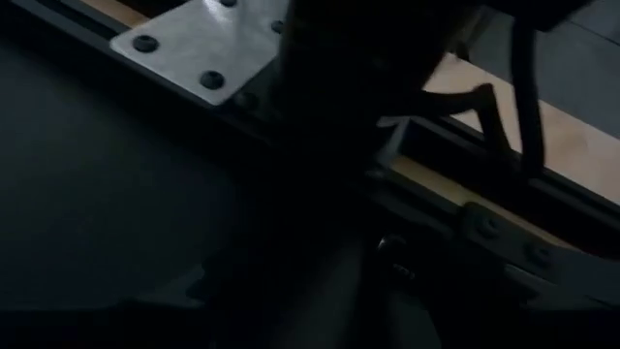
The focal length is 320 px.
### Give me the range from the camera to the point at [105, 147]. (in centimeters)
About 10.6 centimeters.

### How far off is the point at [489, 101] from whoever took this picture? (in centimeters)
About 11.7 centimeters.

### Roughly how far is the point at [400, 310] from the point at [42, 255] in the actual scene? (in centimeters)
About 10.7 centimeters.

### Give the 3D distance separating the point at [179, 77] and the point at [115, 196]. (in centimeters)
About 4.4 centimeters.

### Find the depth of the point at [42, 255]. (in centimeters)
About 8.7 centimeters.

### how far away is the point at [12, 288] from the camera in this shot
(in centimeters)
About 8.2 centimeters.

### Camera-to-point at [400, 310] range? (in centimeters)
About 10.1 centimeters.

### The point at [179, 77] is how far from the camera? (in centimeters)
About 10.5 centimeters.

